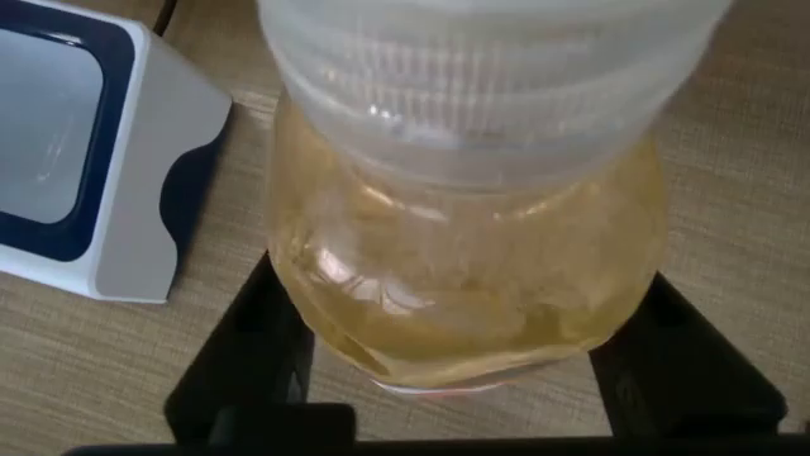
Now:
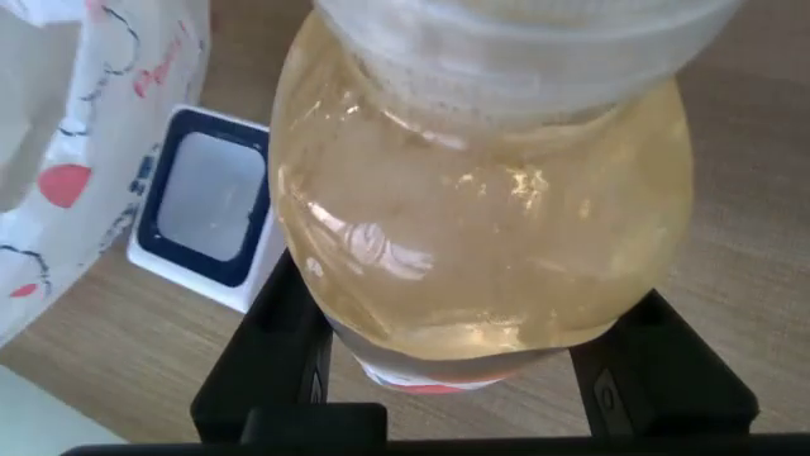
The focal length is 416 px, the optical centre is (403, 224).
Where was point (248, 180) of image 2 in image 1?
[83, 101]
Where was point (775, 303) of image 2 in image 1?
[758, 231]
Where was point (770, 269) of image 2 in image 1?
[751, 193]
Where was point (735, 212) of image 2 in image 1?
[715, 130]
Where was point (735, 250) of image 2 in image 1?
[716, 173]
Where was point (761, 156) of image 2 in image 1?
[739, 64]
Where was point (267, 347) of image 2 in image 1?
on the gripper
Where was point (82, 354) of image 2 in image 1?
out of view
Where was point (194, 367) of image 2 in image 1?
[42, 380]
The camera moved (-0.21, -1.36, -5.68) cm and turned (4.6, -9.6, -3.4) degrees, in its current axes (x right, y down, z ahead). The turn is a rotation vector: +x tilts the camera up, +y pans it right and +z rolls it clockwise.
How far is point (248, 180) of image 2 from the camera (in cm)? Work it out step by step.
Match in image 1: (83, 101)
Lens distortion: small
Without the rotation = (83, 101) rotated by (-4.6, 9.6, 3.4) degrees = (193, 132)
Disparity in x = 193 - 248 = -55 px
Pixels from centre = 193 - 403 = -210 px
Depth = (focal length * move right - pixels from centre * move ahead) / disparity = (416 * (-0.21) - (-210) * (-5.68)) / (-55) = (-87.36 - 1192.8) / (-55) = -1280.16 / (-55) = 23.3 cm
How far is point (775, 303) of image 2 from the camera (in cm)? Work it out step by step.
Match in image 1: (758, 231)
Lens distortion: small
Without the rotation = (758, 231) rotated by (-4.6, 9.6, 3.4) degrees = (901, 297)
Disparity in x = 901 - 775 = 126 px
Pixels from centre = 901 - 403 = 498 px
Depth = (focal length * move right - pixels from centre * move ahead) / disparity = (416 * (-0.21) - 498 * (-5.68)) / 126 = (-87.36 - (-2828.64)) / 126 = 2741.28 / 126 = 21.8 cm
